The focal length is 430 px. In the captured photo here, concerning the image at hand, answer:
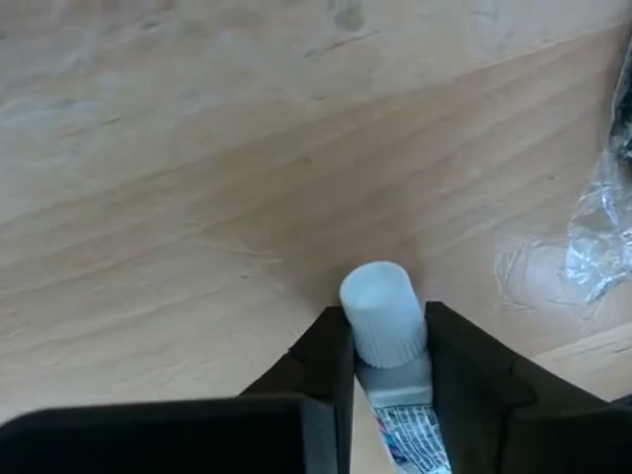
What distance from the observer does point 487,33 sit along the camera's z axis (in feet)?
0.257

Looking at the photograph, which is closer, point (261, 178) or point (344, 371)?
point (344, 371)

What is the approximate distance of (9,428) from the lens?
0.038 metres

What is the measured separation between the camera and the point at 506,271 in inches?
4.32

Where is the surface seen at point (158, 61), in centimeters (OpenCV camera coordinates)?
(-2.7, -3.0, 7.5)

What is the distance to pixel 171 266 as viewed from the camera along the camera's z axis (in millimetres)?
97

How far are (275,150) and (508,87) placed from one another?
4.9 centimetres

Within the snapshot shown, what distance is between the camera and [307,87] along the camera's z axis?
8.0 cm

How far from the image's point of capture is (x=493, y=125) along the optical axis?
0.088m

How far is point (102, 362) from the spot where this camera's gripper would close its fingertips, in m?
0.073

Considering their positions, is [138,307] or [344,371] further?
[138,307]

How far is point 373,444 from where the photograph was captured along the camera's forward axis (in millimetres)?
142

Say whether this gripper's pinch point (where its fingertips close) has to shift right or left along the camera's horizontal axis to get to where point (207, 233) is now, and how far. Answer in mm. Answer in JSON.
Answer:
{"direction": "left", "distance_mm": 42}

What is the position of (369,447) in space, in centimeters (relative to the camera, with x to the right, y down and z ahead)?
(1.8, 7.1, 14.2)

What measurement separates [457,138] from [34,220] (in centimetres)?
8.7

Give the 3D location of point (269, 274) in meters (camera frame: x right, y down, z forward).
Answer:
(-0.011, 0.009, 0.101)

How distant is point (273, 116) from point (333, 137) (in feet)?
0.041

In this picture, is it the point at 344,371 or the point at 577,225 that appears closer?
the point at 344,371

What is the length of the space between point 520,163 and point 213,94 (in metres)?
0.067

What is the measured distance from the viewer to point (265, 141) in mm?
85

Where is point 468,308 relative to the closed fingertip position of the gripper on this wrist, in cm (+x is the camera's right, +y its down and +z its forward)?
(2.3, 0.0, 0.7)

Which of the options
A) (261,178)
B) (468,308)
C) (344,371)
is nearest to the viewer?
(344,371)

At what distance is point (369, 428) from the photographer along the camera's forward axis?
0.136 m

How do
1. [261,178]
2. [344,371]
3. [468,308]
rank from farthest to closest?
[468,308]
[261,178]
[344,371]

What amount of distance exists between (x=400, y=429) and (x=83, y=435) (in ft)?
0.261

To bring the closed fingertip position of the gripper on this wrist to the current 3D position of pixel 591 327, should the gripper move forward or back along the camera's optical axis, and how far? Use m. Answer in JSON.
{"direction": "forward", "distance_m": 0.018}
